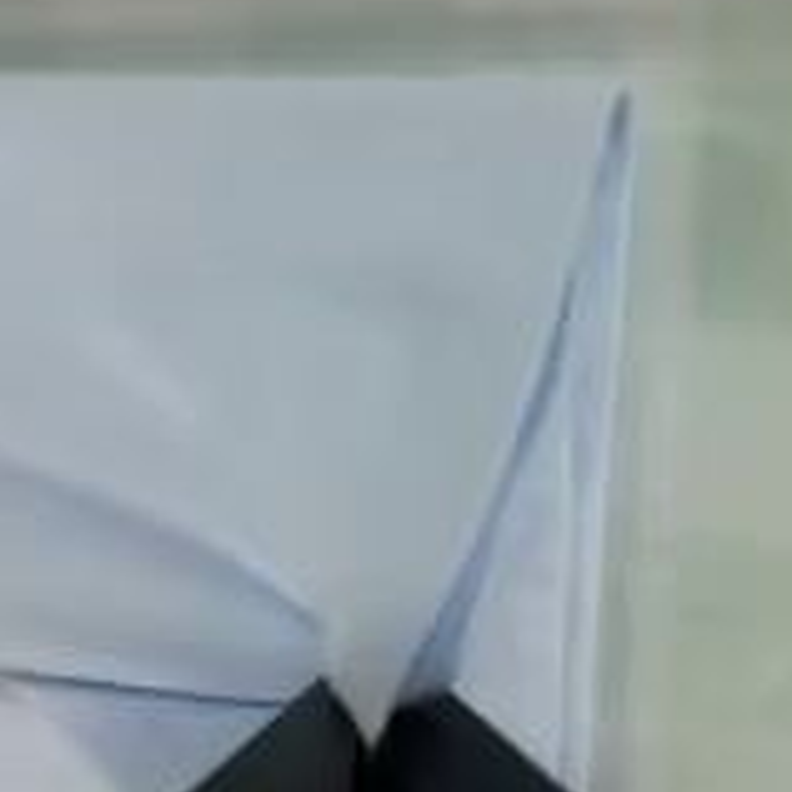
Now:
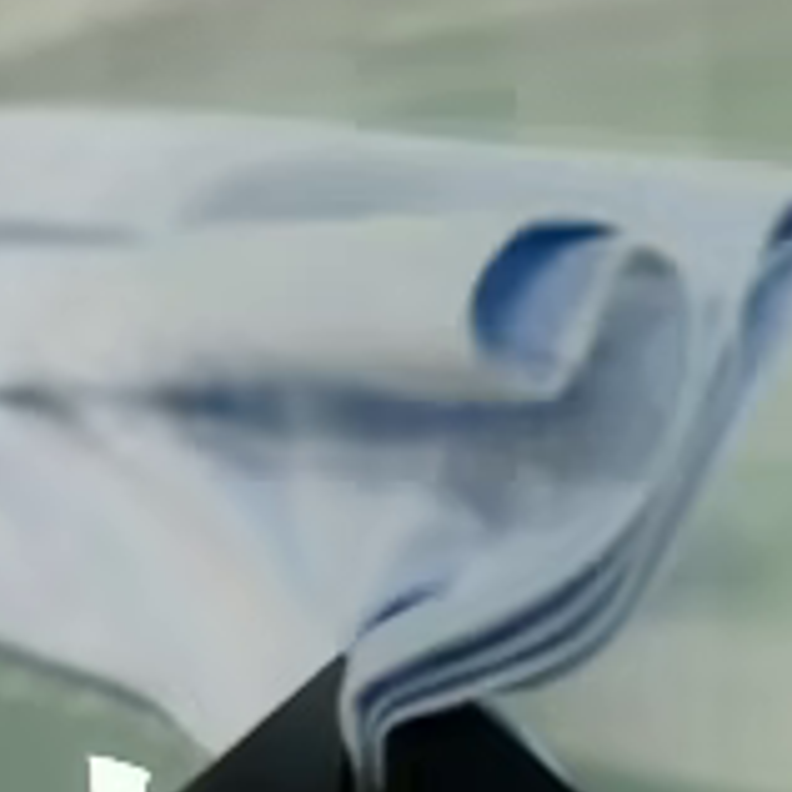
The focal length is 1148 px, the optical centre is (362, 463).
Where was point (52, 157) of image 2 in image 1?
out of view
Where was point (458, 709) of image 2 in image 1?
on the gripper
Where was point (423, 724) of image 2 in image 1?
on the gripper
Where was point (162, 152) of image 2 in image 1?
out of view
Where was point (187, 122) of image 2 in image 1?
out of view
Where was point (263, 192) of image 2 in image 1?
out of view
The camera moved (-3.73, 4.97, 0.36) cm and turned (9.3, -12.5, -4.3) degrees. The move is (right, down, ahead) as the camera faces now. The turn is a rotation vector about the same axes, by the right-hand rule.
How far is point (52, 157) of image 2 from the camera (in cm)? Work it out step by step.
Same point in image 1: out of view, so can't triangulate
Depth by eye ≈ 29.3 cm
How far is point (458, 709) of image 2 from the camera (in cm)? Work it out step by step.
Same point in image 1: it moves with the camera, so can't triangulate
Depth by eye ≈ 16.9 cm
